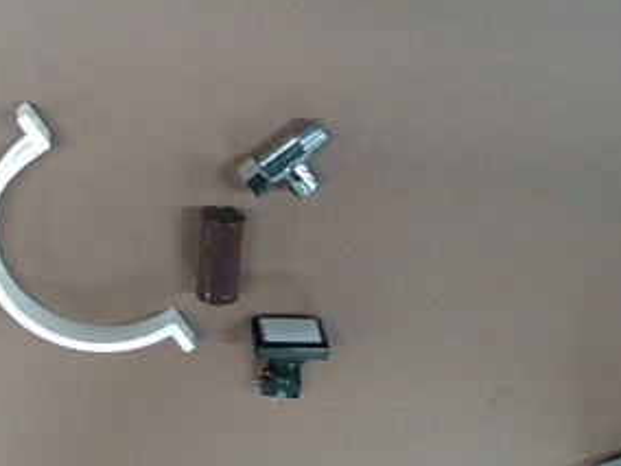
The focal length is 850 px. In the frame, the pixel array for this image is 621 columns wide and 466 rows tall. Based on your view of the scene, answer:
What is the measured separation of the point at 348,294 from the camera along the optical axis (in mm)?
610

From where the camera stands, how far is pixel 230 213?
0.556 m

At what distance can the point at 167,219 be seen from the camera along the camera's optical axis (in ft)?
1.834

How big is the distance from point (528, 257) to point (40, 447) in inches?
14.93

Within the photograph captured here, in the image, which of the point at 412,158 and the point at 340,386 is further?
the point at 340,386

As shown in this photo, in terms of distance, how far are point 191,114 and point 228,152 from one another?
3.5 centimetres

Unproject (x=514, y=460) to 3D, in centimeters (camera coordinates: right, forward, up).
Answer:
(15.8, 70.4, -18.0)

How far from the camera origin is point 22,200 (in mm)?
532

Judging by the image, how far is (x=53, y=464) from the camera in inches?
24.32

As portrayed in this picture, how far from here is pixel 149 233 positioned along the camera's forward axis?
0.560 meters

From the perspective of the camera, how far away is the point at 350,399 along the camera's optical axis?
0.647 m

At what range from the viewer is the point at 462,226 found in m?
0.607

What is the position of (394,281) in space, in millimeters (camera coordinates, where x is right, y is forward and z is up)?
(57, 614, -34)

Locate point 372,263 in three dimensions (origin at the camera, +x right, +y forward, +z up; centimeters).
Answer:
(4.1, 60.4, -2.1)

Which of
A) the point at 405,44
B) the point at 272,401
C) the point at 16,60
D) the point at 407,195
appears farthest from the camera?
the point at 272,401

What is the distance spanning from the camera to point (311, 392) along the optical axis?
25.10 inches

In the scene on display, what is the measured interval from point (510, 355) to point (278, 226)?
0.690ft

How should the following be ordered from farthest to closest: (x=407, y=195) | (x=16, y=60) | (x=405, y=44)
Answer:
(x=407, y=195) > (x=405, y=44) > (x=16, y=60)

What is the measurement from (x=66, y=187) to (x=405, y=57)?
0.231m

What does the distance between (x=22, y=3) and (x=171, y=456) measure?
0.348 meters

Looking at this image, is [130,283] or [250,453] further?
[250,453]

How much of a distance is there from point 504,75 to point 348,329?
0.202m

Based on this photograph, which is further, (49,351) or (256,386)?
(256,386)
